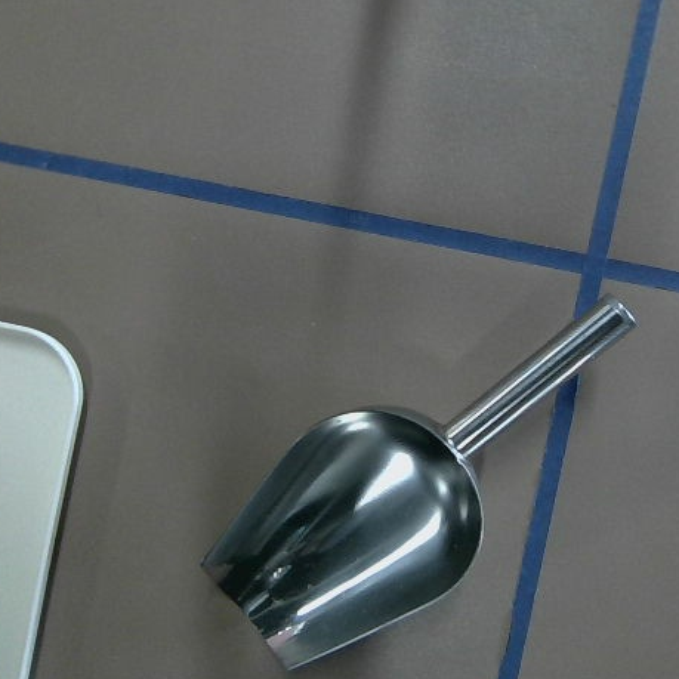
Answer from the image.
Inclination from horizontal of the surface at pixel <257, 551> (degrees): 22 deg
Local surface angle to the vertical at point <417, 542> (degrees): 83 deg
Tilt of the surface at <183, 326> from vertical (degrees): 90 deg
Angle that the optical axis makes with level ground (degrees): 81 deg
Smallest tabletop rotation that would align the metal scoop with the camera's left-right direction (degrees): 43 deg
